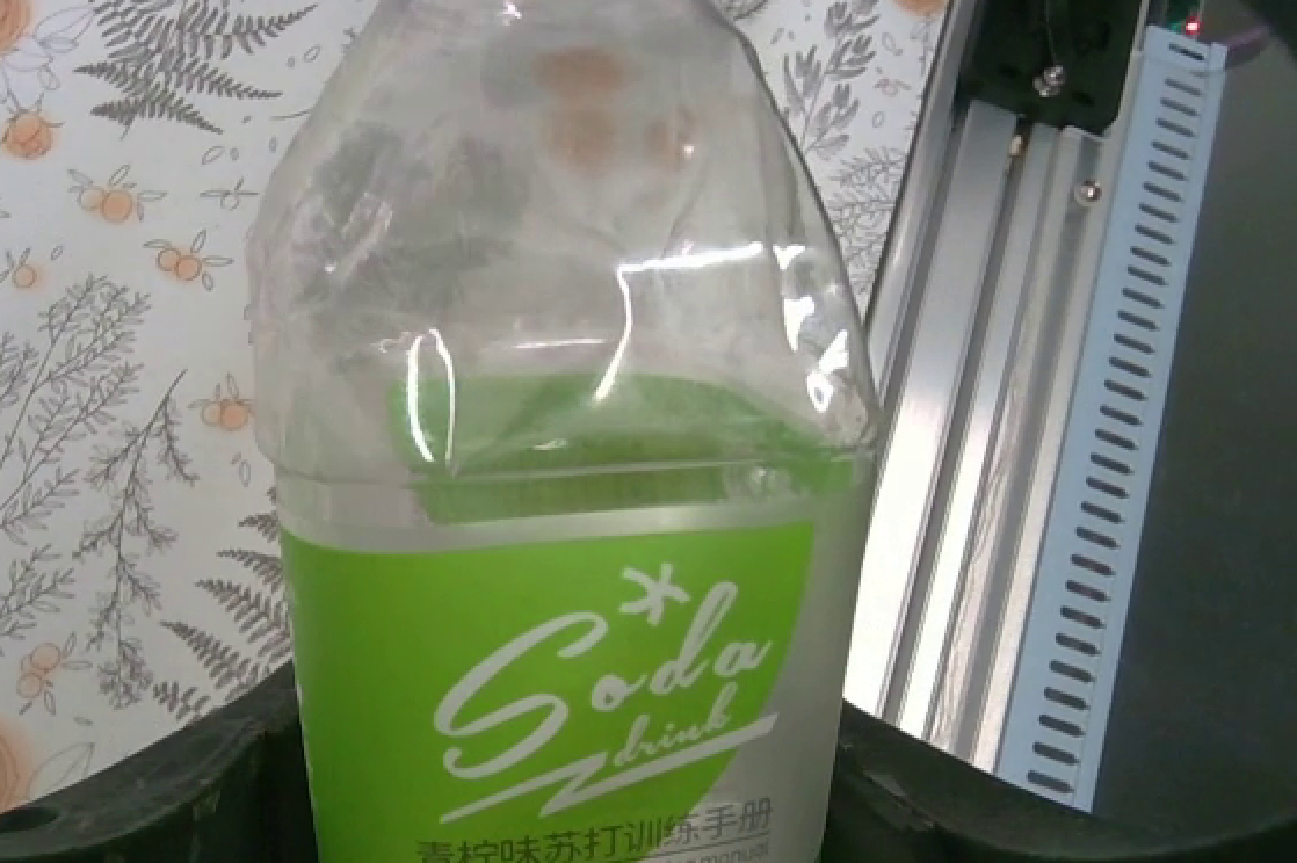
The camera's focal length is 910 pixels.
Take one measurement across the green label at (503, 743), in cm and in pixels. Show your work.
Real size ≈ 4.0 cm
Endpoints: (309, 748), (766, 738)
Apparent size = √((766 − 309)² + (748 − 738)²) = 457 px
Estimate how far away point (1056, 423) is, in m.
0.369
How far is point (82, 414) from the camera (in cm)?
32.6
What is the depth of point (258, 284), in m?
0.336
